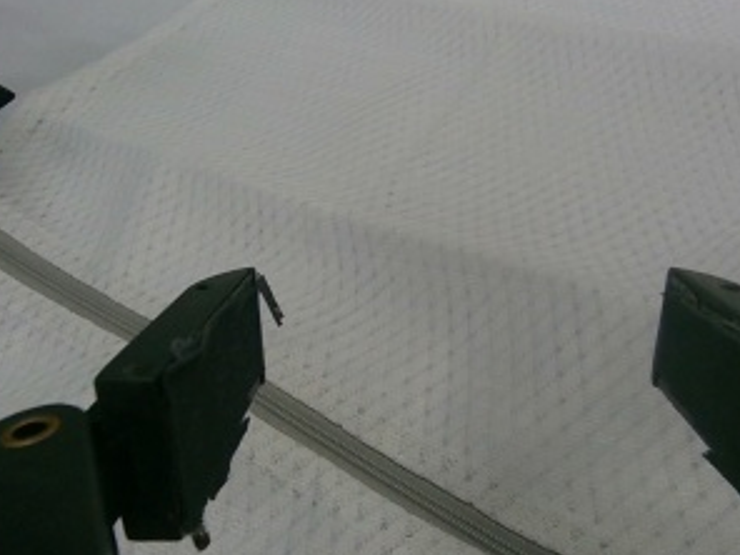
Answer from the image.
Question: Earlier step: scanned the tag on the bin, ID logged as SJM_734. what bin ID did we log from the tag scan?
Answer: The logged bin ID was SJM_734.

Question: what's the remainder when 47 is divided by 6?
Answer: The remainder is 5, since 6 times 7 is 42.

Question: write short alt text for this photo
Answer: Dark gripper jaws above a pale textured fabric with a grey ribbed strip running across it.

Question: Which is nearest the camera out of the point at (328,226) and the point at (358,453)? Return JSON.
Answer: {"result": "point at (358,453)"}

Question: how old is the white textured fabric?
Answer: Can't tell from the photo

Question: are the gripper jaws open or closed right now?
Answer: Open

